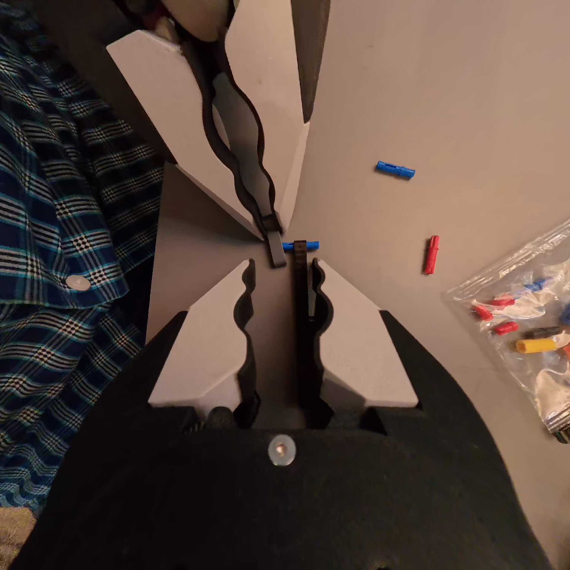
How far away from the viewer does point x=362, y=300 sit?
9.9 cm
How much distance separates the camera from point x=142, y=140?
20.0 cm
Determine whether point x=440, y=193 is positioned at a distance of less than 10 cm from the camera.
nope
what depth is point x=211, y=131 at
10.8 cm
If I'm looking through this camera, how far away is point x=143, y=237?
21.4 cm
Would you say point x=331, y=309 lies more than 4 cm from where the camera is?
yep
